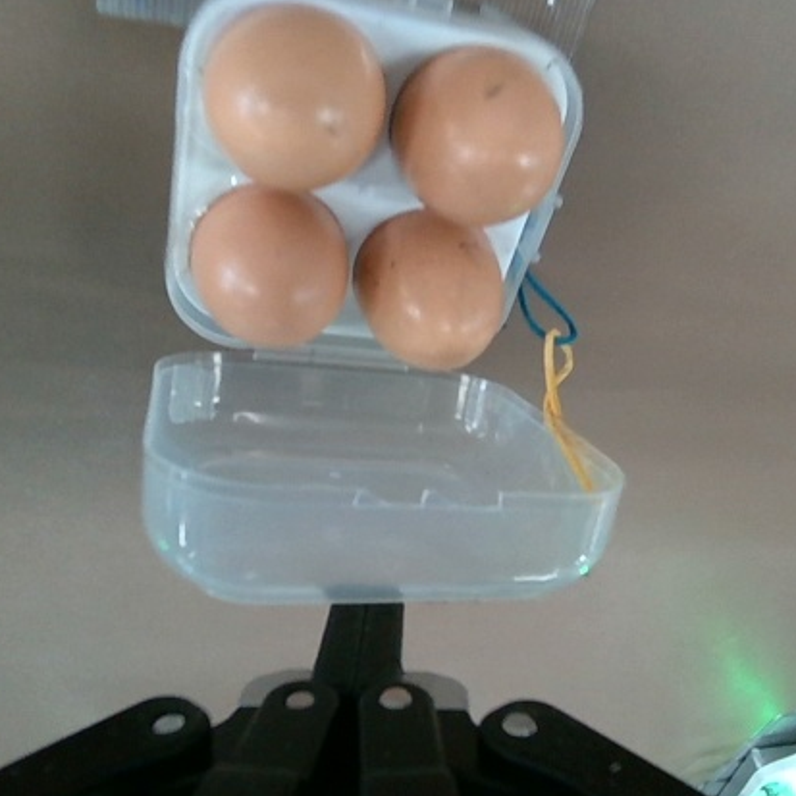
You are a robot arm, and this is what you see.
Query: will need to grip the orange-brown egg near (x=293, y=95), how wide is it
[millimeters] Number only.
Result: 41
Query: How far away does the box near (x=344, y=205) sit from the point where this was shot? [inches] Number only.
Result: 7.9
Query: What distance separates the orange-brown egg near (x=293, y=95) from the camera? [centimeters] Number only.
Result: 16.1
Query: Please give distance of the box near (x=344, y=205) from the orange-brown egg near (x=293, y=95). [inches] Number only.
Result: 1.7
